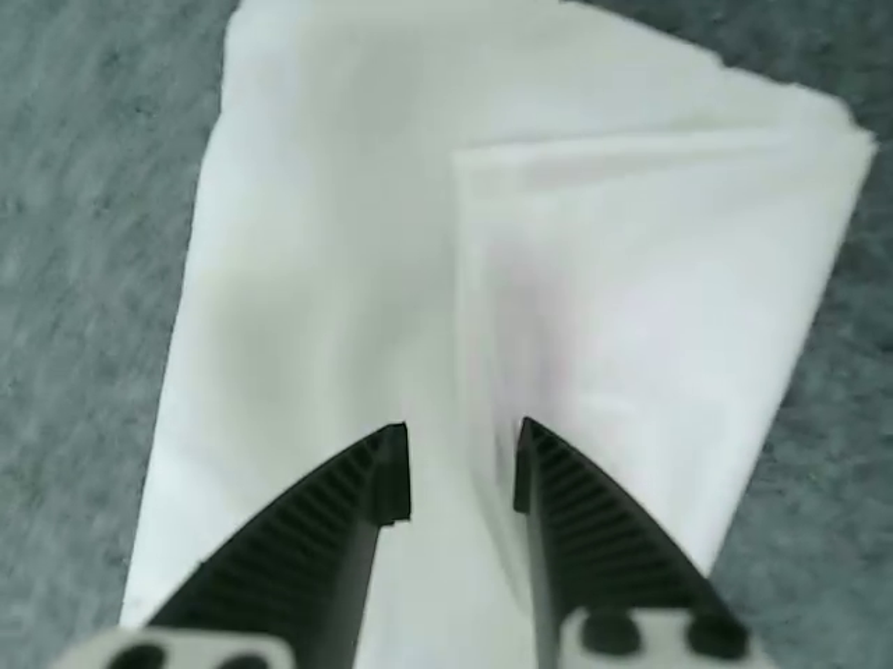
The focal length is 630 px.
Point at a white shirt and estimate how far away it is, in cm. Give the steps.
Pixel: (323, 209)
Endpoints: (184, 282), (780, 395)
Span in pixels = √((780 − 184)² + (395 − 282)²) = 607 px
True span ≈ 14.8 cm
Depth = focal length × true span ÷ span in pixels = 630 × 14.8 ÷ 607 = 15.4 cm
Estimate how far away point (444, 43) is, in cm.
14.6
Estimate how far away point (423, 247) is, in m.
0.15
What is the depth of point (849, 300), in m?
0.14
